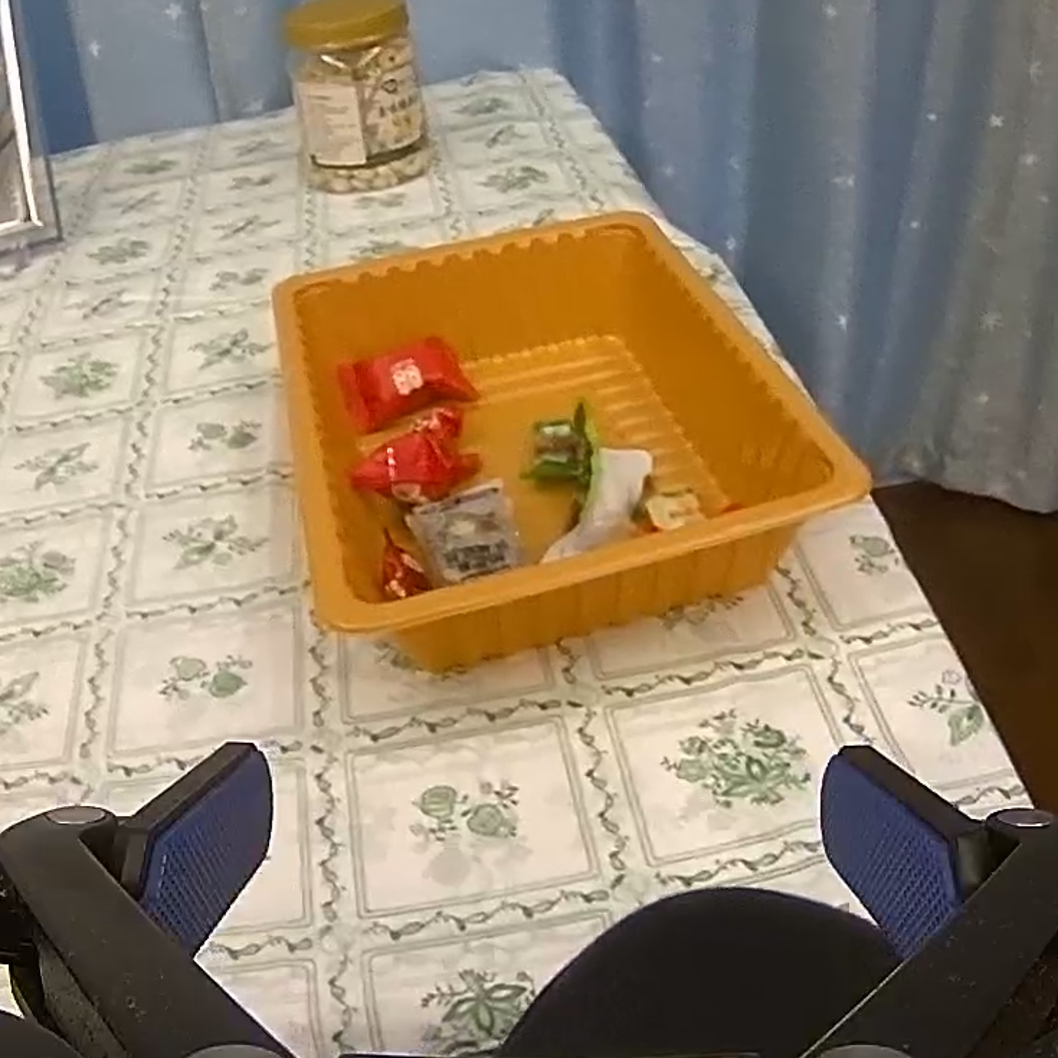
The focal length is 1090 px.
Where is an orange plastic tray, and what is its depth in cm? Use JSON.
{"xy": [816, 452], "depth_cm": 42.9}
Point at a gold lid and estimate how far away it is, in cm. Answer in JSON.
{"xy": [347, 17], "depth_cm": 73.8}
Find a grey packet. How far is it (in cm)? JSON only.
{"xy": [467, 531], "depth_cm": 46.9}
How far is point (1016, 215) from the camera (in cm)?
130.7
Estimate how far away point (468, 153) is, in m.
0.836
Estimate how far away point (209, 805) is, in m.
0.109
